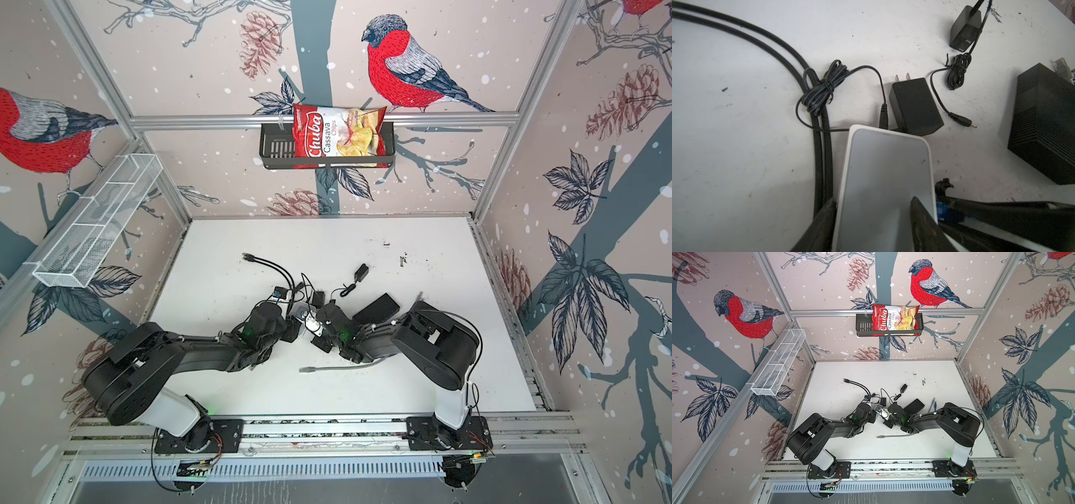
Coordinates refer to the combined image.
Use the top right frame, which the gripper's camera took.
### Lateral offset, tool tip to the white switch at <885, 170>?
1.0cm to the right.

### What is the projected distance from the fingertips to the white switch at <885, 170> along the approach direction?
1.6cm or so.

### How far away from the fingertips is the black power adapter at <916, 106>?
8.6cm away.

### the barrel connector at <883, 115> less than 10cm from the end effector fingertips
Yes.

